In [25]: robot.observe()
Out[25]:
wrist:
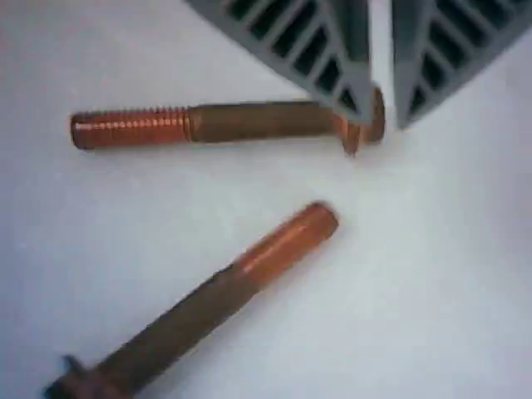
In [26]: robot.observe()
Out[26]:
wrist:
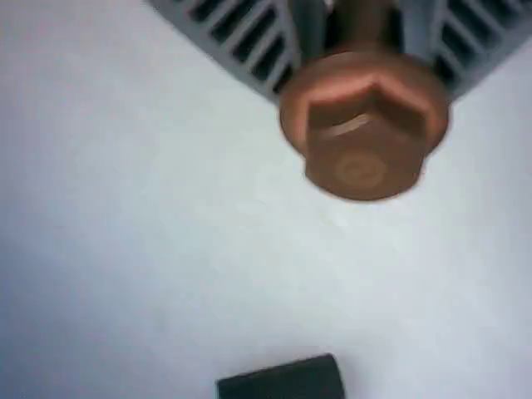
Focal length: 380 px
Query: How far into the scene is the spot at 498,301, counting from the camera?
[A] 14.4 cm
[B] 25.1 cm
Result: [B]
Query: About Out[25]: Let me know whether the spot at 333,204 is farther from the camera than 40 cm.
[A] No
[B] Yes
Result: [A]
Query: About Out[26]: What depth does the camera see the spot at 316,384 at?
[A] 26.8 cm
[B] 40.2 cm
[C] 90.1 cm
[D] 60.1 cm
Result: [A]
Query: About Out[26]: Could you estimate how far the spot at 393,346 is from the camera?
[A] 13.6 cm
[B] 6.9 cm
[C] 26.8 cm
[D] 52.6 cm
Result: [C]
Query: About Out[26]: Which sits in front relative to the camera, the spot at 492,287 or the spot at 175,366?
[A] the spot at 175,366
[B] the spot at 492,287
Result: [B]
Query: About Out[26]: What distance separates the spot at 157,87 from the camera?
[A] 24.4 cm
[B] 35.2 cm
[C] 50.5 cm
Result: [A]
